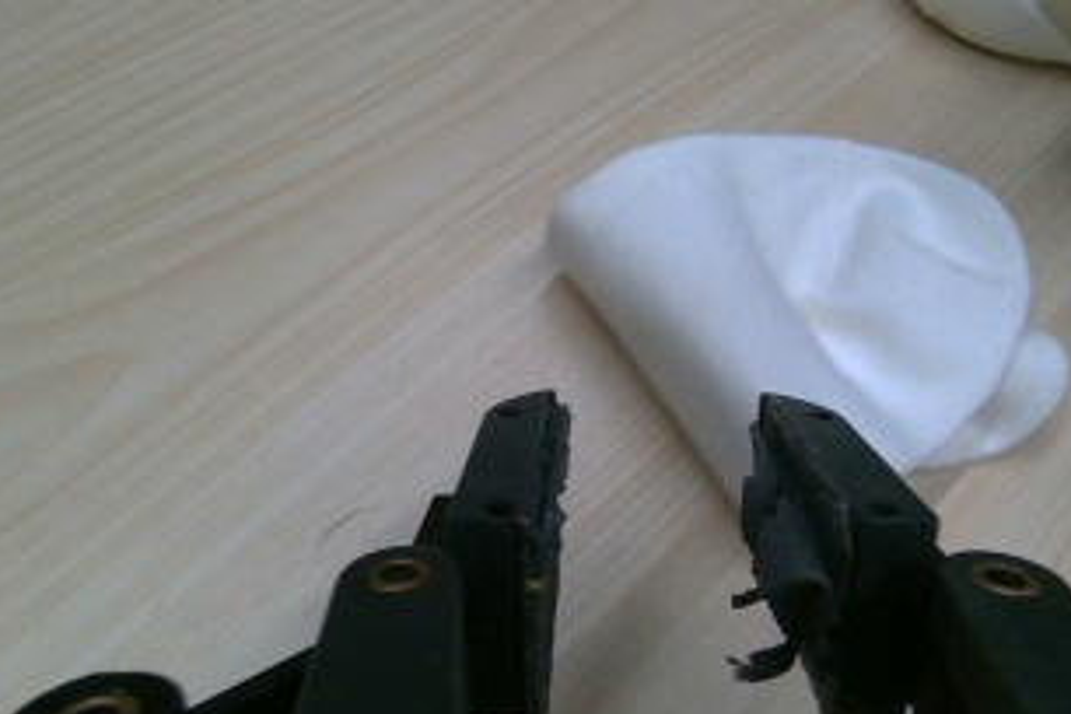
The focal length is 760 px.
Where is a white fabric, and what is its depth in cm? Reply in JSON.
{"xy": [799, 267], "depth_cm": 16.6}
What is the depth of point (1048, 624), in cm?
6.3
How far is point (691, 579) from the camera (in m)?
0.139
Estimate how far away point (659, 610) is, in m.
0.135
